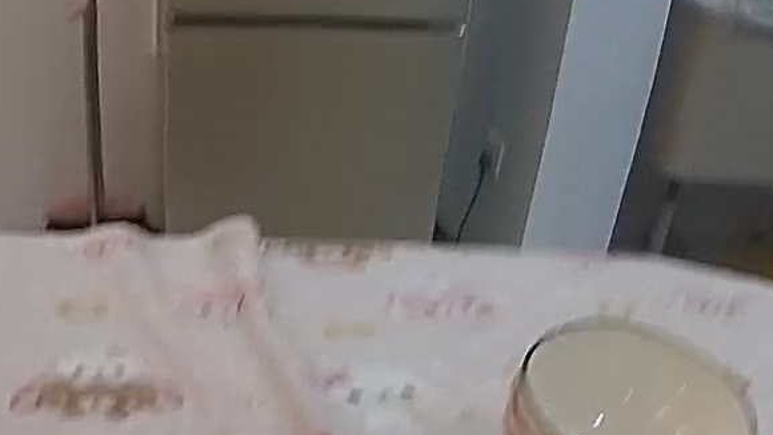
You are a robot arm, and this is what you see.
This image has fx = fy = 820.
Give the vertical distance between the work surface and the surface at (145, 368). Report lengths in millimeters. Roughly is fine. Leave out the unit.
0

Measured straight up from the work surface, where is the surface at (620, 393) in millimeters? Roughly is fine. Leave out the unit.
67

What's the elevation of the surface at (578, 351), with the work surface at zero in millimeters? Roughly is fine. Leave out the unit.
82

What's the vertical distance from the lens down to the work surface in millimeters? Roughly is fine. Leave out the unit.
297

